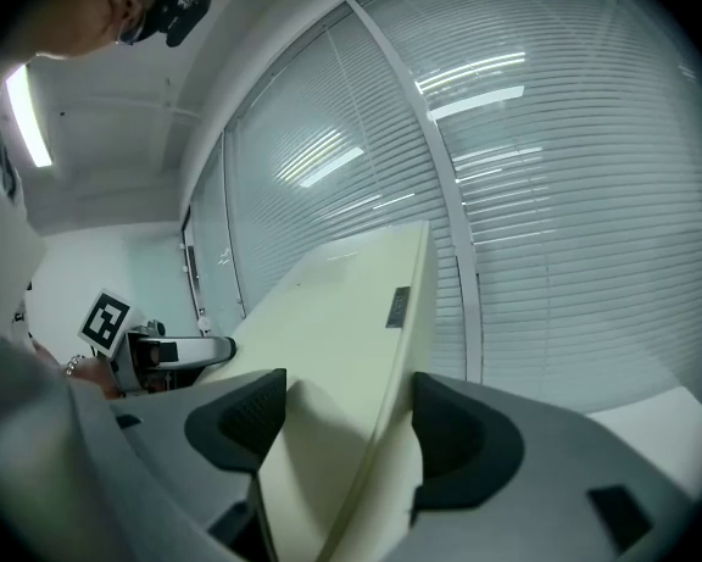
depth to the spot at pixel (389, 140):
15.8 inches
farthest of the spot at pixel (464, 365) and the spot at pixel (443, 151):
the spot at pixel (464, 365)
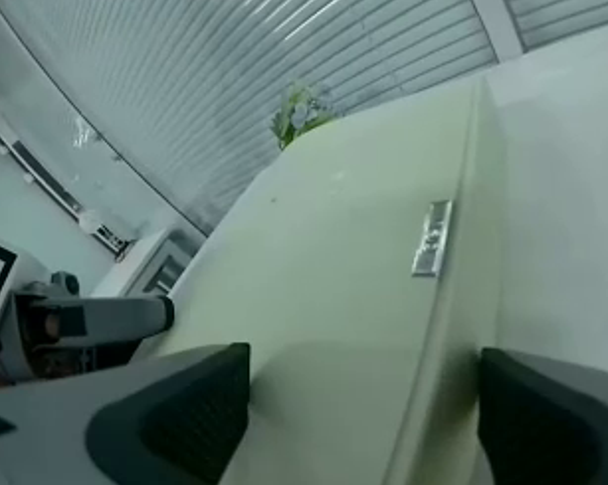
depth to the spot at pixel (202, 84):
21.9 inches
farthest of the spot at pixel (139, 309) and the spot at pixel (515, 82):
the spot at pixel (515, 82)
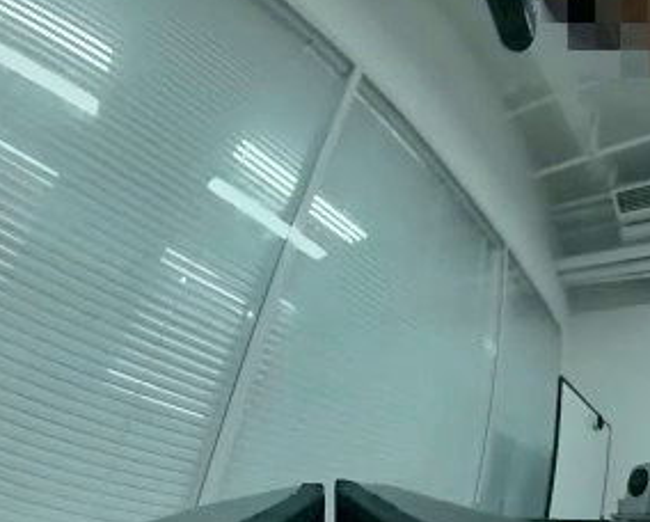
depth to the spot at pixel (580, 145):
76.3 inches
farthest of the spot at pixel (614, 376) and the spot at pixel (550, 500):
the spot at pixel (614, 376)
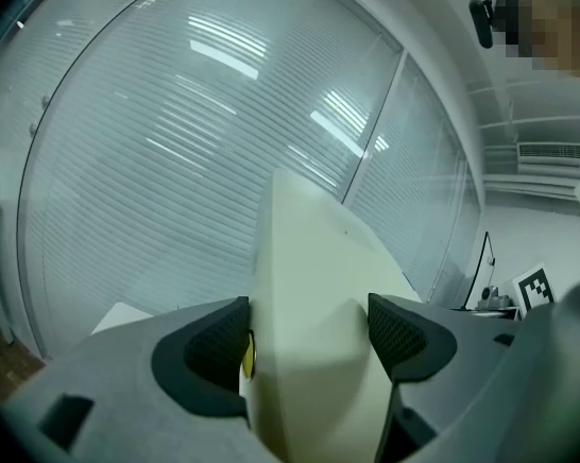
depth to the spot at pixel (237, 141):
14.8 inches
farthest of the spot at pixel (192, 183) and the spot at pixel (357, 173):
the spot at pixel (357, 173)
